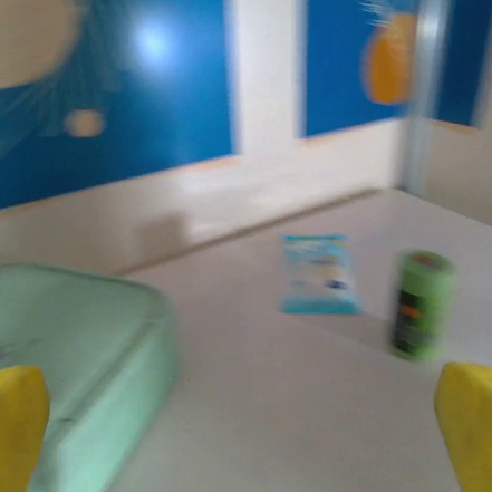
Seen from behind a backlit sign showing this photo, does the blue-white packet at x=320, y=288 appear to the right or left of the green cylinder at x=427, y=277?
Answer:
right
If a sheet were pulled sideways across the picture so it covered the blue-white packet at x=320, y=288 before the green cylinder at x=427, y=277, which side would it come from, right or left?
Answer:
left
